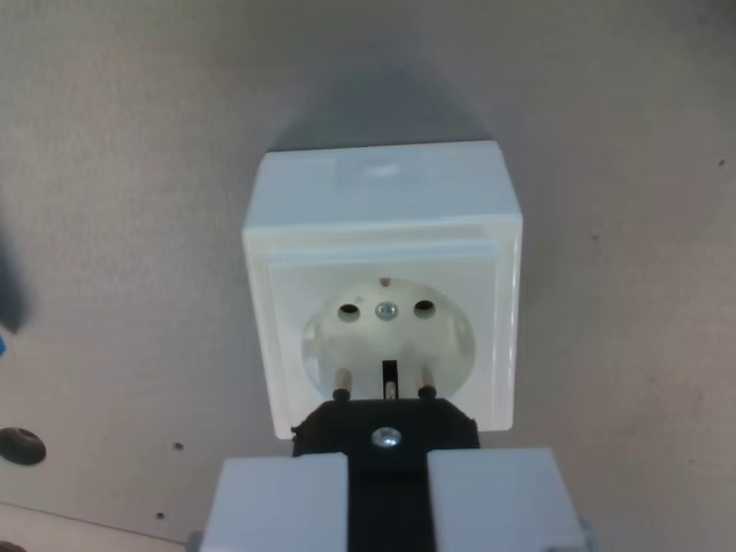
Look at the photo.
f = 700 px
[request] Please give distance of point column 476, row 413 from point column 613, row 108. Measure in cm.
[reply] 8.5 cm.
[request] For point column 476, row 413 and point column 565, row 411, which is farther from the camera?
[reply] Point column 565, row 411.
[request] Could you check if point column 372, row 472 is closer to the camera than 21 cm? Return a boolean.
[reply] True
